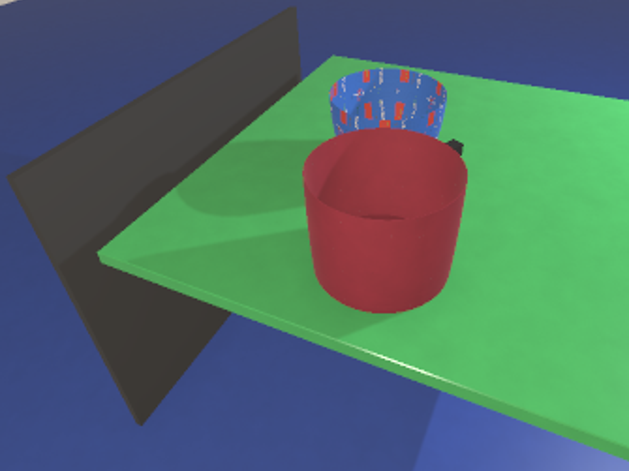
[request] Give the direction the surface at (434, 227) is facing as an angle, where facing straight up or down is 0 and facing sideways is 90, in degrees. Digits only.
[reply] 90
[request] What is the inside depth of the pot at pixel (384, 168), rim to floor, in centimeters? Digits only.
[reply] 18.7
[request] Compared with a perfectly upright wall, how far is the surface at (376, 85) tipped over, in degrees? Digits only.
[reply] 5
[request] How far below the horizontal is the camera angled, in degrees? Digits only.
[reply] 41
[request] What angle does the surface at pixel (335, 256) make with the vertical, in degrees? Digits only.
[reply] 2
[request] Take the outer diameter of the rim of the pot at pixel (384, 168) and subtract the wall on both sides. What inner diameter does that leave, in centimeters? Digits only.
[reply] 24.7
